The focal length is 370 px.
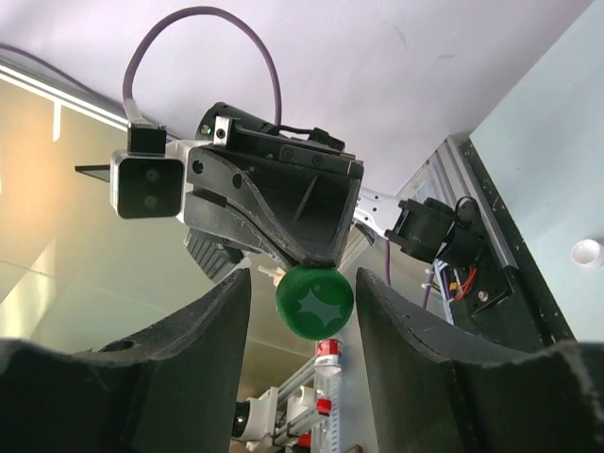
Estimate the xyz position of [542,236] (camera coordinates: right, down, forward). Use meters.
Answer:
(0.313, 0.010, 0.485)

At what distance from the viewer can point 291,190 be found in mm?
219

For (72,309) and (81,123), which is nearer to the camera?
(81,123)

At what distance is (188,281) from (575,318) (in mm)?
1002

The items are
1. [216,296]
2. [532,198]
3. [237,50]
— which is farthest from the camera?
[237,50]

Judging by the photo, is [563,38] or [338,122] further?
[338,122]

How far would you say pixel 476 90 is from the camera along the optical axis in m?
0.716

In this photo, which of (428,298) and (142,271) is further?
(142,271)

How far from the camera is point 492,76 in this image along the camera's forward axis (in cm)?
69.7

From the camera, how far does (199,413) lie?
0.076 meters

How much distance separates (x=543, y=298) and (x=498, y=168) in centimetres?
24.7

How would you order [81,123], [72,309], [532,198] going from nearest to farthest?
1. [532,198]
2. [81,123]
3. [72,309]

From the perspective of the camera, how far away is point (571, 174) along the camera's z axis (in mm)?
480

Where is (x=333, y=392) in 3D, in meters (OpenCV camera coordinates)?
(0.061, 0.365, 0.821)

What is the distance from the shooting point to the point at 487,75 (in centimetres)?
69.5

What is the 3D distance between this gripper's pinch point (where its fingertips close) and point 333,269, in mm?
12

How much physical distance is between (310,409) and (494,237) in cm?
57.1

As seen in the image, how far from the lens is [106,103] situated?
30.24 inches

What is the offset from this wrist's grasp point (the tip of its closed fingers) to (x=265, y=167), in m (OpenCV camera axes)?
(-0.023, -0.053, 0.070)

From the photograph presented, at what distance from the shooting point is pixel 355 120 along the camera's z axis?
30.70 inches

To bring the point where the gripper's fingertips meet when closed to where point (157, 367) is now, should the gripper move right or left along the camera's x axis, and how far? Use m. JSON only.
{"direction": "left", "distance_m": 0.021}

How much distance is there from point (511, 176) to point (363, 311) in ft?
1.825

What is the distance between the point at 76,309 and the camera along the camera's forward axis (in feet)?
4.136

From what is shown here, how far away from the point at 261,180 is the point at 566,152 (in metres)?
0.480

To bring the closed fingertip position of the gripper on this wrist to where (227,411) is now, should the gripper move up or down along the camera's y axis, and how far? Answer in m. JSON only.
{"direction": "down", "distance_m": 0.034}

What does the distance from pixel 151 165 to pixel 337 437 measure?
2.306 feet

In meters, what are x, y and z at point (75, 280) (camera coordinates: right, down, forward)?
(-0.730, 0.164, 1.154)
